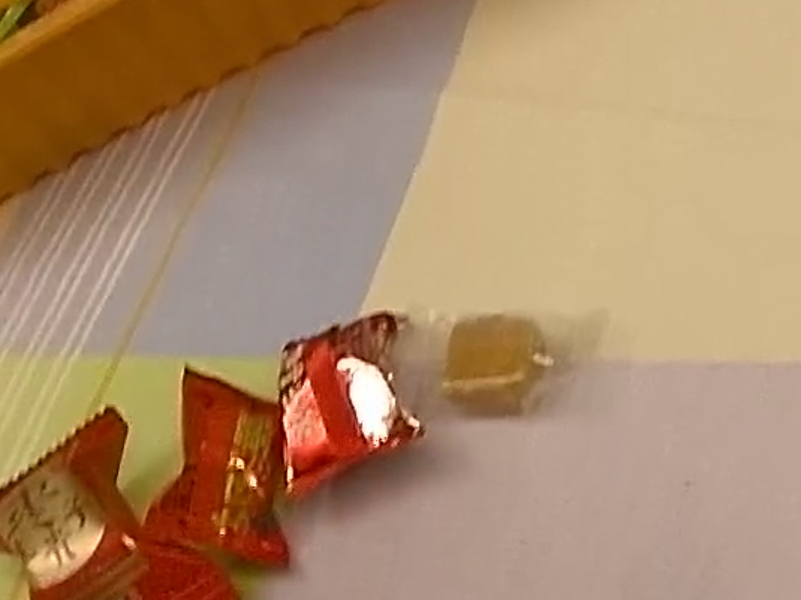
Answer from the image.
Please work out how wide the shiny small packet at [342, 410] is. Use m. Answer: Roughly 0.028 metres
